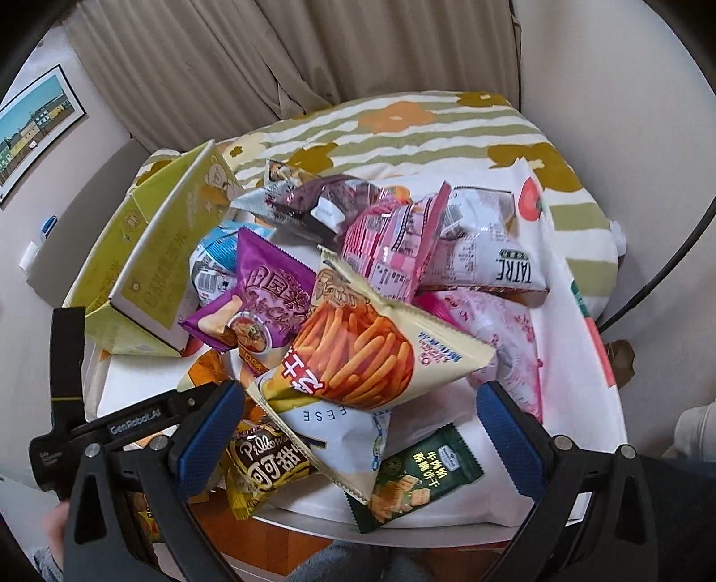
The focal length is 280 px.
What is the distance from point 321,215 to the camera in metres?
0.225

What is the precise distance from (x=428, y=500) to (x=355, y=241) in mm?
190

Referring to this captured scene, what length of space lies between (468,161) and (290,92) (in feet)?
3.142

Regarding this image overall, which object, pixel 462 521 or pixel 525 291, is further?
pixel 525 291

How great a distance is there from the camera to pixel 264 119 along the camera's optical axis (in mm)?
1136

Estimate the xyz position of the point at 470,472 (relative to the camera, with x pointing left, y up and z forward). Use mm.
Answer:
(-75, -112, 148)

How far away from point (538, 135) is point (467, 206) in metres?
0.722

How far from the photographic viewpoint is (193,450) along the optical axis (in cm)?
6.5

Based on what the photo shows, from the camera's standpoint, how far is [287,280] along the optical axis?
0.622 ft

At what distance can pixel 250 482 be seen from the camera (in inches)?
5.62

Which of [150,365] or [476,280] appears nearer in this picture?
[476,280]

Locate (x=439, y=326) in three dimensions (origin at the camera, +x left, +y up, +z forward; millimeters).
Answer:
(-40, -10, 130)

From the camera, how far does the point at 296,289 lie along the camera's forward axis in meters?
0.189

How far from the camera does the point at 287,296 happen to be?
0.183m

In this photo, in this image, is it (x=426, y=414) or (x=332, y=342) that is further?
(x=426, y=414)

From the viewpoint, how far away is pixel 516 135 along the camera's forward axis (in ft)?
1.948

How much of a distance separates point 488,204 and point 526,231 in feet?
0.290

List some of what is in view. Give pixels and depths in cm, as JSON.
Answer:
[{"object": "white packet", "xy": [345, 439], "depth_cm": 12.0}, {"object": "white Tatre bag", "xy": [488, 251], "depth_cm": 18.2}, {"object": "striped flowered cloth", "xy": [425, 130], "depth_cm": 71.0}, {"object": "green cracker packet", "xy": [416, 484], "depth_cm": 15.3}]
